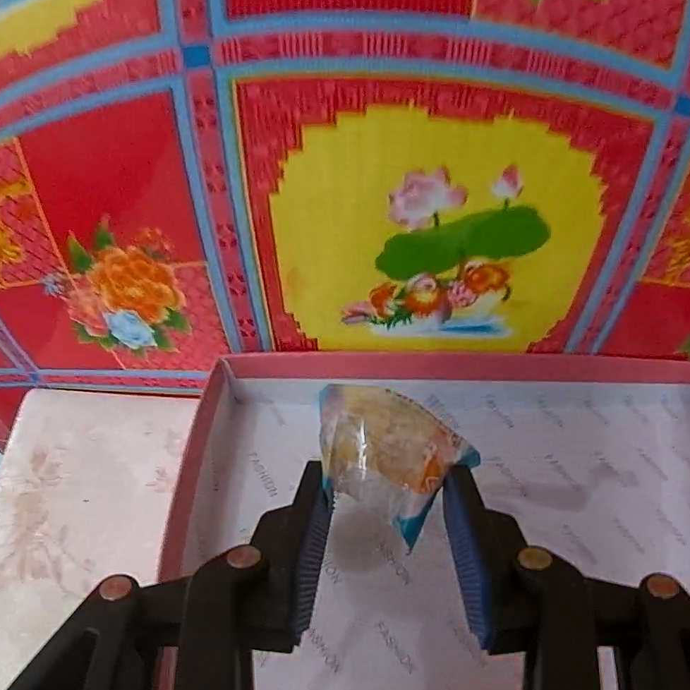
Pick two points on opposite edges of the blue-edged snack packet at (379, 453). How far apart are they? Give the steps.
Real size ≈ 3.4 cm
Edges: (348, 495), (418, 403)
Size in pixels = √((418 − 348)² + (495 − 403)²) = 116 px
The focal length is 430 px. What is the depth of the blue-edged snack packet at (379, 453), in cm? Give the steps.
Depth = focal length × real size ÷ size in pixels = 430 × 3.4 ÷ 116 = 12.6 cm
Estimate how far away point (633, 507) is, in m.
0.169
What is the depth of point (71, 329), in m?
0.164
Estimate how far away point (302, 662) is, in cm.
12.6
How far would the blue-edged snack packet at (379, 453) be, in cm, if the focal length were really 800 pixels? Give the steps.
Depth = focal length × real size ÷ size in pixels = 800 × 3.4 ÷ 116 = 23.4 cm
